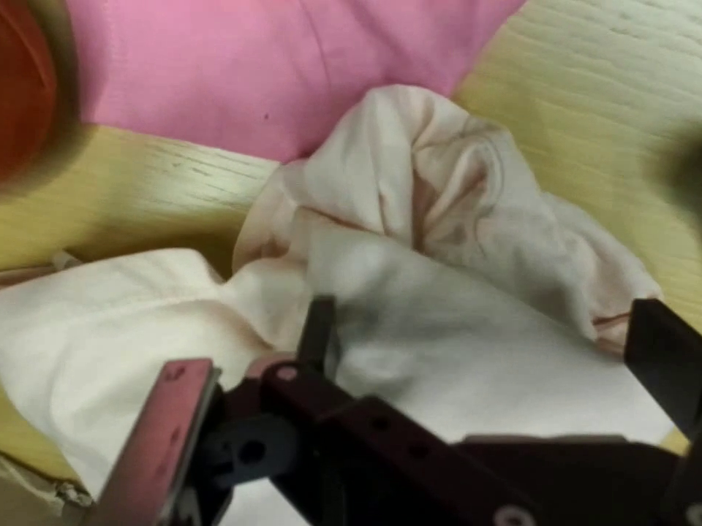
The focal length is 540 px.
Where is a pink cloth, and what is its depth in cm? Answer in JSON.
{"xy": [235, 75], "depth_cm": 17.8}
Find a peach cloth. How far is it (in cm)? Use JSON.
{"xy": [407, 223], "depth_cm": 16.3}
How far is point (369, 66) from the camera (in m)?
0.18
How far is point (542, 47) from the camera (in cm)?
18.5
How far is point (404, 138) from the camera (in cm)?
16.6
